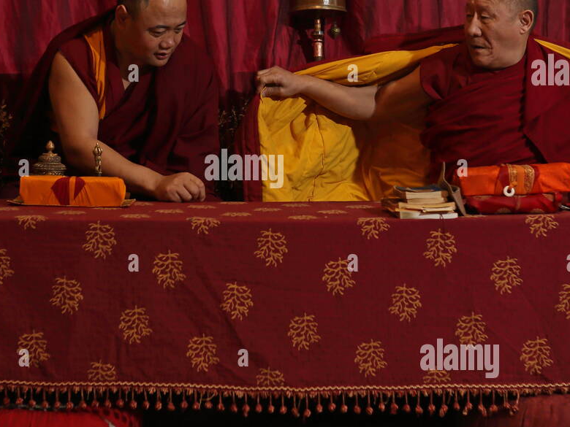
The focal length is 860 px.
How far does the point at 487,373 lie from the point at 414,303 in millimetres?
294

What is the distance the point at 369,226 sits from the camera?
8.28 ft

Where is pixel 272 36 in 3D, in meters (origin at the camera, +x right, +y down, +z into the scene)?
(-0.06, -0.78, 3.78)

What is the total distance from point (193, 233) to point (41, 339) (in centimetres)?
54

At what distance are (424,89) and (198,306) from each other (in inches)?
52.7

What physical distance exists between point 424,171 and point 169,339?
1435mm

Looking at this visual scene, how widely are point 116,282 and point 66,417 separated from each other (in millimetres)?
417

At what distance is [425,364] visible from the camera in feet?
8.29

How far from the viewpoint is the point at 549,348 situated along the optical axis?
8.39 ft

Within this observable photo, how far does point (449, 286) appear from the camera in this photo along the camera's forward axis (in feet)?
8.30

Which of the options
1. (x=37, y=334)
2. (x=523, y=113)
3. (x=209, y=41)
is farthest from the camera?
(x=209, y=41)

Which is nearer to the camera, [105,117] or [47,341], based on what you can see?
[47,341]

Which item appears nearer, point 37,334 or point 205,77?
point 37,334

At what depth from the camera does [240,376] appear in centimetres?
251

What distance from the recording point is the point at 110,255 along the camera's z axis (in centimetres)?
248

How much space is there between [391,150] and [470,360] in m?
1.22

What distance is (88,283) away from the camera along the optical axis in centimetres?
248

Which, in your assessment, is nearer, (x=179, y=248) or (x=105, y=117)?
(x=179, y=248)

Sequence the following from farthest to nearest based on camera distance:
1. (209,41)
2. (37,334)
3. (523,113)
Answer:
(209,41) > (523,113) > (37,334)

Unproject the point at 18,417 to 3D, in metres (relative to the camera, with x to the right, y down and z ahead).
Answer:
(-0.77, 0.59, 2.47)

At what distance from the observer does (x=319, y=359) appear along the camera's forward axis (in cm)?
252

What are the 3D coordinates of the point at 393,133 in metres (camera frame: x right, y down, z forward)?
(0.44, -0.33, 3.54)

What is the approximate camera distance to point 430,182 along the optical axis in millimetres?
3407
